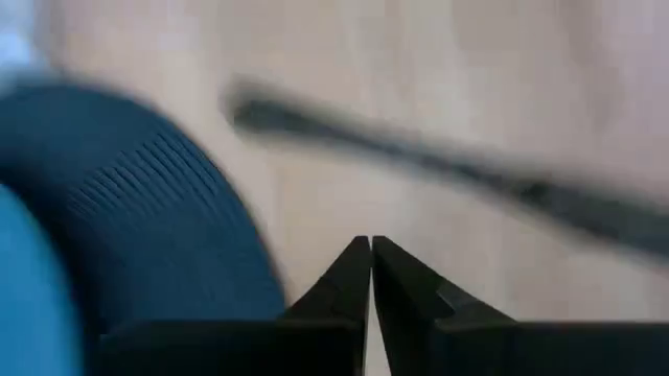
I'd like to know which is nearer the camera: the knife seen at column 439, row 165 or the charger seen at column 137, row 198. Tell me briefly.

The knife, it seems.

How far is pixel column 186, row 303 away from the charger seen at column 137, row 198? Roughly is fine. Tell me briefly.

approx 6 cm

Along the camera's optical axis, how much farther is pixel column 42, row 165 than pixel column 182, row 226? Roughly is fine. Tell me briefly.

Around 3 cm deeper.

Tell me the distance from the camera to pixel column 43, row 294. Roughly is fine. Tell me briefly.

Around 18 cm.

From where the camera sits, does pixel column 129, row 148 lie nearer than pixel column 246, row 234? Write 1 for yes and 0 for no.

0

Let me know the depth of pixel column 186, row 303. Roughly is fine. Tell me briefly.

About 17 cm.

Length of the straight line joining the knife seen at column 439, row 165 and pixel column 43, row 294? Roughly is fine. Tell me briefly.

About 22 cm.

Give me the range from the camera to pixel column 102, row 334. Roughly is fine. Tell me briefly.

18 cm or so.

